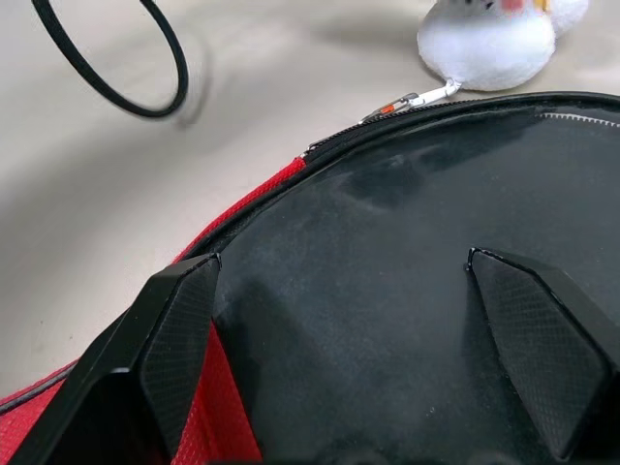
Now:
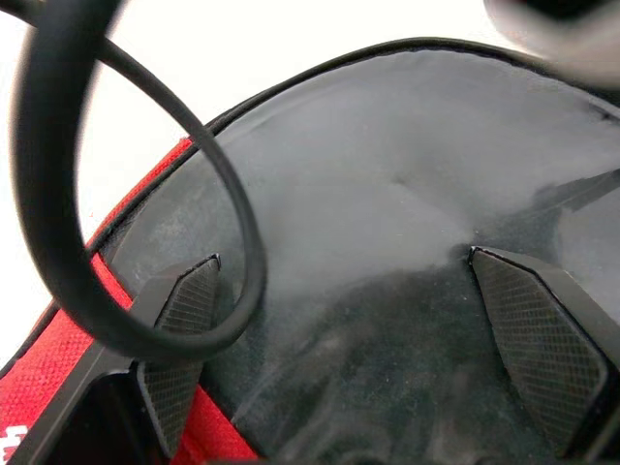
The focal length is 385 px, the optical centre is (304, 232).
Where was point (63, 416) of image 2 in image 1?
on the gripper
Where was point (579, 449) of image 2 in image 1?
on the gripper
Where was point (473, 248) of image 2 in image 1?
on the gripper
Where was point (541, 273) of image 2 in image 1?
on the gripper
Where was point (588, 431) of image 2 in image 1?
on the gripper
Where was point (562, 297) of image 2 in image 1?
on the gripper
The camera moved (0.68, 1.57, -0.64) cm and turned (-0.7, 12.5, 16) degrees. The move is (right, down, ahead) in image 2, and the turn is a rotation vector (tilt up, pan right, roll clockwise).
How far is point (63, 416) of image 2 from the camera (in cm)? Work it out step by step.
Match in image 1: it moves with the camera, so can't triangulate
Estimated depth ≈ 5.3 cm
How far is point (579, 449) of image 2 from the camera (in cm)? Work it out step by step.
Match in image 1: it moves with the camera, so can't triangulate
Estimated depth ≈ 6.2 cm
